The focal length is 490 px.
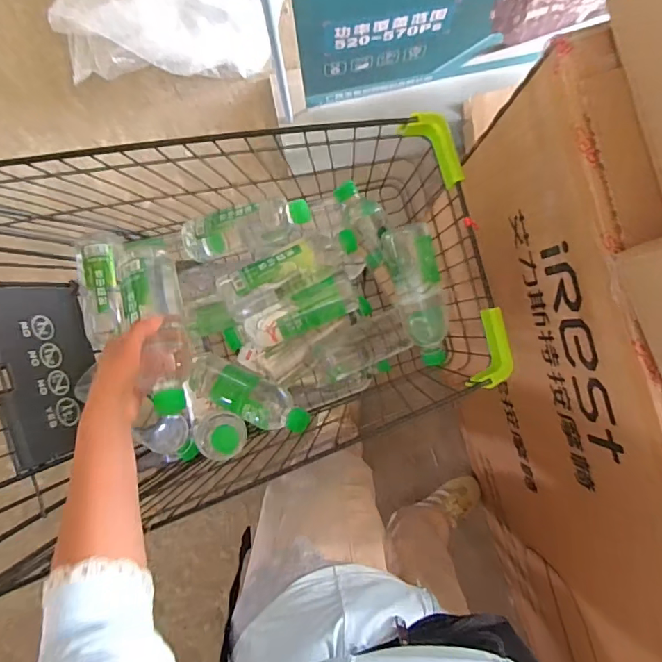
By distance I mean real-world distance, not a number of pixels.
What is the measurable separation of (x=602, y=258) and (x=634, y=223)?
53mm

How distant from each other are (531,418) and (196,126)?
1.061 m

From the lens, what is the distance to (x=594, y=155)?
18.56 inches

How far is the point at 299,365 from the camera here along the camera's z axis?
2.508 feet

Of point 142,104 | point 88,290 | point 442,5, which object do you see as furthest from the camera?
point 142,104

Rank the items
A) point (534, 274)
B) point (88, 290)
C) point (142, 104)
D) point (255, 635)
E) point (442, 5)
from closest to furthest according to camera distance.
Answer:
point (255, 635) < point (534, 274) < point (88, 290) < point (442, 5) < point (142, 104)

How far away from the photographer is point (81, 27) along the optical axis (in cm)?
113.8

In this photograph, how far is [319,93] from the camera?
1.095 meters

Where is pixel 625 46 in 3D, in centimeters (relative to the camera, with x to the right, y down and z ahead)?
(27.3, -26.3, 44.9)

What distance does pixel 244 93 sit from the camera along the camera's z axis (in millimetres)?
1237

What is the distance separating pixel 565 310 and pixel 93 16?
120.1 centimetres

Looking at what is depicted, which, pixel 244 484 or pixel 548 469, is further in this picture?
pixel 548 469

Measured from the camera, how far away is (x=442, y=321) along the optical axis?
2.243 ft

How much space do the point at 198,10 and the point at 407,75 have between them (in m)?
0.504

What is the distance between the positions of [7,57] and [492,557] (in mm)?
1759

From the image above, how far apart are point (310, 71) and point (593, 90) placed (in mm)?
668

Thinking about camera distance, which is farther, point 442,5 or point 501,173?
point 442,5

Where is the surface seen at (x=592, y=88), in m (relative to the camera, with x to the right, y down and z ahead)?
(0.260, -0.240, 0.480)

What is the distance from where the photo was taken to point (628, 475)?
554mm

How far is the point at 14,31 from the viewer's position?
1.221 metres

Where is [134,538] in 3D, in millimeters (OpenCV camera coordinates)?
(-170, 181, 428)

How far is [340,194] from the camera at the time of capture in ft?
2.262

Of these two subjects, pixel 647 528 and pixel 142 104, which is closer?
pixel 647 528
